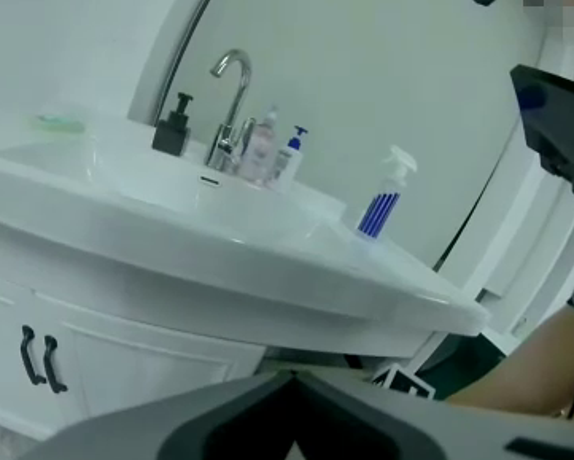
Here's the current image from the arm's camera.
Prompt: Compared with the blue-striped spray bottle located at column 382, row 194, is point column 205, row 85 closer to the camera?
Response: no

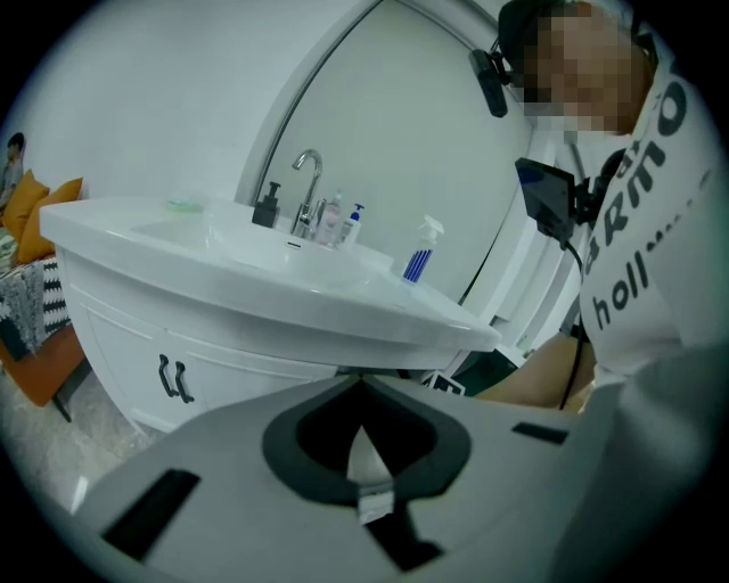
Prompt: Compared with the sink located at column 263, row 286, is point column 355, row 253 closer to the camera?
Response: no

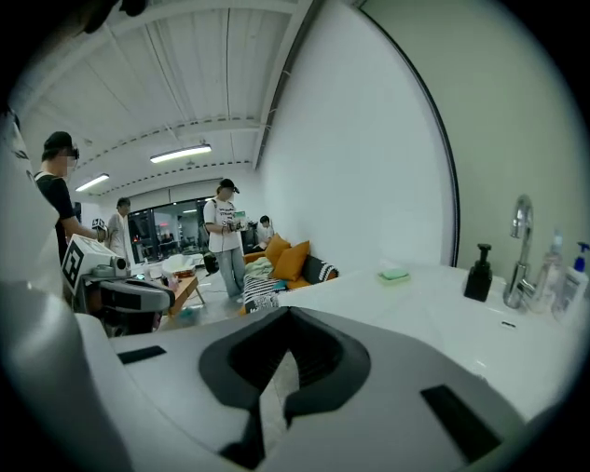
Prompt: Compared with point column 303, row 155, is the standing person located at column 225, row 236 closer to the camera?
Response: no

